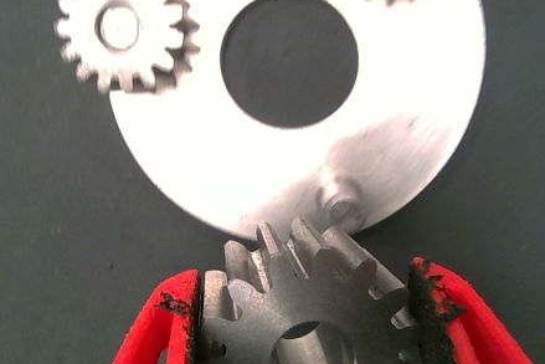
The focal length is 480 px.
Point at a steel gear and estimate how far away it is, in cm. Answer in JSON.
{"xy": [325, 342], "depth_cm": 9.5}
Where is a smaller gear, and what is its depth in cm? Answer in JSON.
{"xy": [124, 25], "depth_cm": 14.7}
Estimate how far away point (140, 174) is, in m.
0.184
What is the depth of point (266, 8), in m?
0.174
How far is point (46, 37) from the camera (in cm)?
18.0
